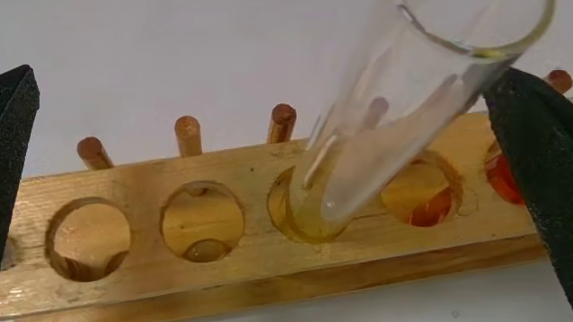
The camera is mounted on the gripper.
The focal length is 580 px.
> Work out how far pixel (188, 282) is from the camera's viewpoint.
15.2 cm
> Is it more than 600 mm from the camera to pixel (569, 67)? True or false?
false
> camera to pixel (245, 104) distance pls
26.7 cm
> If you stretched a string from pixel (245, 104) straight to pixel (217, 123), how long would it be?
1.6 cm
